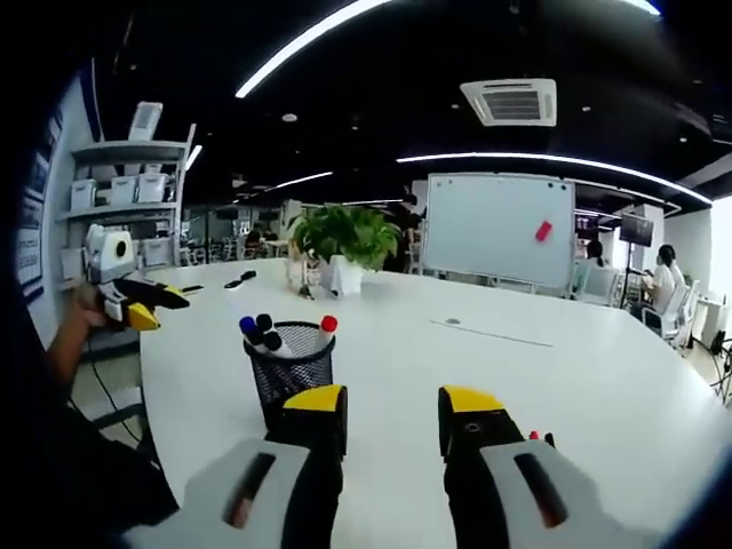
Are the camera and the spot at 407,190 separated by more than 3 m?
Yes
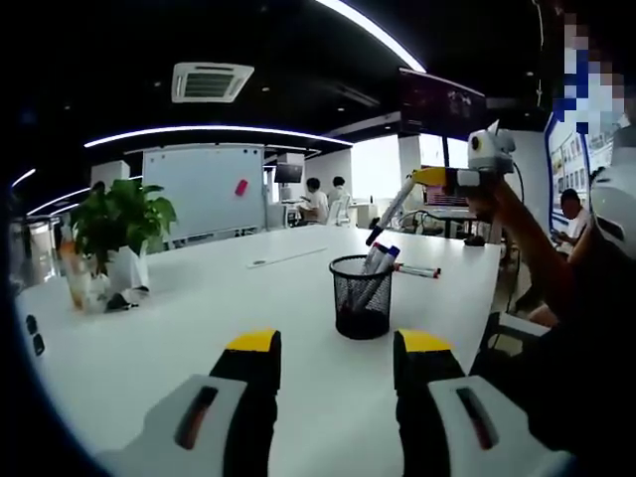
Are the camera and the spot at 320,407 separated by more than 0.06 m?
Yes
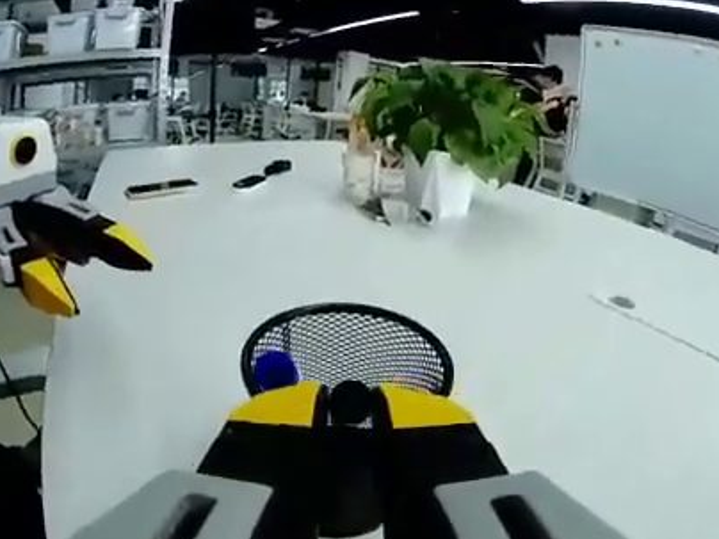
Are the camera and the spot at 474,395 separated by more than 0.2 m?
Yes
